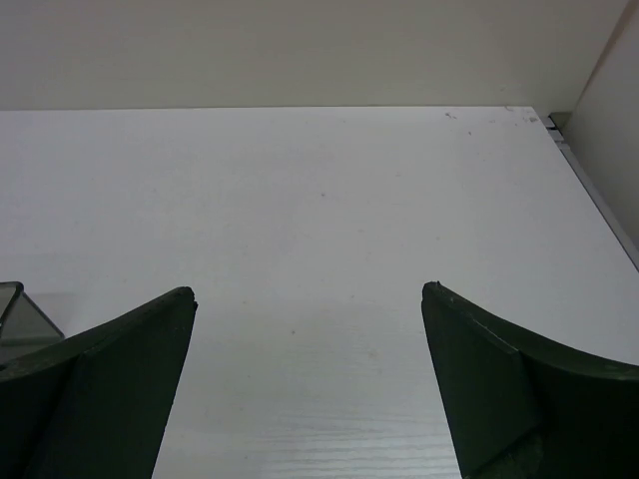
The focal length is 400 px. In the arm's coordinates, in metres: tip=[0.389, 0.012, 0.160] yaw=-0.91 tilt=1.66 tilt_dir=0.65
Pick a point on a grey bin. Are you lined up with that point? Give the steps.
Grey bin: at (15, 314)
Where the gripper would land, going straight down: (320, 428)
Error right in the image ≈ -0.197 m
Error up in the image ≈ 0.057 m
Image right, in the arm's axes = (cos(yaw), sin(yaw)) = (cos(-0.91), sin(-0.91)) = (0.614, -0.790)
Image up, in the arm's axes = (-sin(yaw), cos(yaw)) = (0.790, 0.614)
Move = error right · image right + error up · image up = -0.197 · (0.614, -0.790) + 0.057 · (0.790, 0.614) = (-0.076, 0.191) m
Target = tip + move = (0.389, 0.012) + (-0.076, 0.191) = (0.313, 0.203) m
Length of the move = √((-0.076)² + 0.191²) = 0.206 m
Lined up (within 0.02 m)? 0.206 ≥ 0.02, so no
